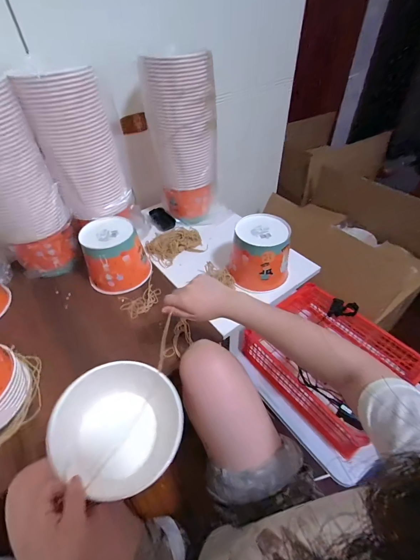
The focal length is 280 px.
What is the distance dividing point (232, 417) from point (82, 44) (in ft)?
2.992

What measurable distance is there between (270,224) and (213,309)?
0.338 meters

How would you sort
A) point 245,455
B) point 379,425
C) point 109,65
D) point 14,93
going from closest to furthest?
point 379,425, point 245,455, point 14,93, point 109,65

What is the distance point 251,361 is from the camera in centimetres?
102.4

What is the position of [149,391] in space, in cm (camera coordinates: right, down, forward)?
(-9.5, 17.6, 44.2)

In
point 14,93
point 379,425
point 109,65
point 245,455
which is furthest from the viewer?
point 109,65

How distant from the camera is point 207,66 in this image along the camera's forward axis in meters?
0.634

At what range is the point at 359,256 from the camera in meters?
1.165

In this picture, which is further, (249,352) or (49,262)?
(249,352)

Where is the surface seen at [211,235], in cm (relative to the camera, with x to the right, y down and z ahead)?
(0.4, -13.9, 87.6)

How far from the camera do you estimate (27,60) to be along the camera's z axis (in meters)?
0.633

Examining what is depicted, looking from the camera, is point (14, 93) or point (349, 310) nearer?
point (14, 93)

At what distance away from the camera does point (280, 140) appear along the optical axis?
1313 mm

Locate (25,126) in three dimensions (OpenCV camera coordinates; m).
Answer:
(-0.377, -0.312, 0.573)

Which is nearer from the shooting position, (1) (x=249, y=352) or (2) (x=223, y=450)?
(2) (x=223, y=450)

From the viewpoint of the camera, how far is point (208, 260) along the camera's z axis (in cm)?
80.0

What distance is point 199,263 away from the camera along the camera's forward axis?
31.40 inches

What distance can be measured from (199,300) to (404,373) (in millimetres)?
940

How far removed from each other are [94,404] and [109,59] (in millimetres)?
813

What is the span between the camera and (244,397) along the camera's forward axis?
495 millimetres

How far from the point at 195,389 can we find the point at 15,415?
1.082 feet

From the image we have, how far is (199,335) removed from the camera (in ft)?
2.036

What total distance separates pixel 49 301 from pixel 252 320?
0.542m
